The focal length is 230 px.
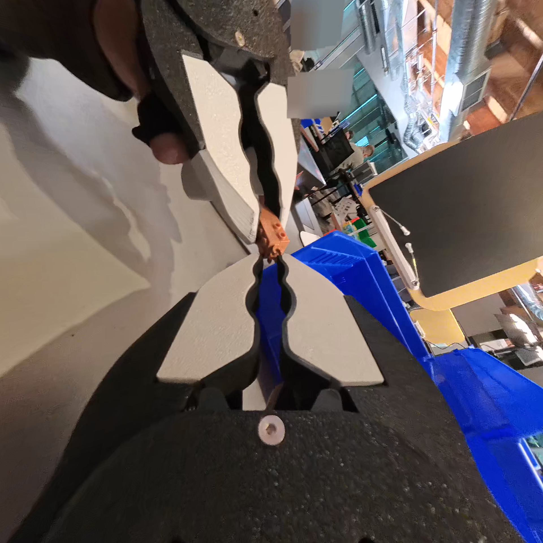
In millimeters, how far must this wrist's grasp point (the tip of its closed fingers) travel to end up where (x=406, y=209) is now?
510

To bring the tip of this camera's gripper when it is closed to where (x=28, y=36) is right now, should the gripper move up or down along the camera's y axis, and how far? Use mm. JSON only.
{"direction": "up", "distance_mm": 134}

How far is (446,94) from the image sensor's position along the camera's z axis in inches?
141.70

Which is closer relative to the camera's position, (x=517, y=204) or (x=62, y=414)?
(x=62, y=414)

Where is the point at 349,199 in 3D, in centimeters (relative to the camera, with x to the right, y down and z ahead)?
(148.2, -135.9, 431.8)

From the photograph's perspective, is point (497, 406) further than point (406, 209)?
No

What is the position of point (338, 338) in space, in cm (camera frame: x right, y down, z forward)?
(2.3, 2.3, 7.6)

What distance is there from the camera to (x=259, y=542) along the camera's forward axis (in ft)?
0.120

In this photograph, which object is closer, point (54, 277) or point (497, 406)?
point (54, 277)

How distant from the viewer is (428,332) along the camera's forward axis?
1.619 m

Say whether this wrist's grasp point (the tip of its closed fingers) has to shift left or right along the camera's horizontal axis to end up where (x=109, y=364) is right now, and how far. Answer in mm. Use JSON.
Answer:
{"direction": "left", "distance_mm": 100}

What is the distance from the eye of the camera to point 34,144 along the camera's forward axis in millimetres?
160

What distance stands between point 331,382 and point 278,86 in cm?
16.4

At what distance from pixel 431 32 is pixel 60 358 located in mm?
7195

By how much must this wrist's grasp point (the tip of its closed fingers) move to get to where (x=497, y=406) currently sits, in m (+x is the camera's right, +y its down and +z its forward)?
(0.240, 0.152, 0.097)

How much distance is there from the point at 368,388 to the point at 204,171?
4.64 inches

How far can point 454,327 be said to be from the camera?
1.513 m

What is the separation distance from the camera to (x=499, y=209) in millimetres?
482

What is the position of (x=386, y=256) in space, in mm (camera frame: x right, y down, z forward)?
(1534, -206, 3047)

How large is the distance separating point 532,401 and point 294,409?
23.9 cm

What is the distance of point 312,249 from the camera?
222mm

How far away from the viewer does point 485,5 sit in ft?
7.713

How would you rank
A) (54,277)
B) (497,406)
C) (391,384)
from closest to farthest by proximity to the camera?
(391,384) < (54,277) < (497,406)

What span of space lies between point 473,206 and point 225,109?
59.5 cm

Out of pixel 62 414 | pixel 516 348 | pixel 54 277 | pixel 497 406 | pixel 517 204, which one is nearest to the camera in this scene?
pixel 62 414

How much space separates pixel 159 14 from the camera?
0.319ft

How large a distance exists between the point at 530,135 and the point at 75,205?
0.822 metres
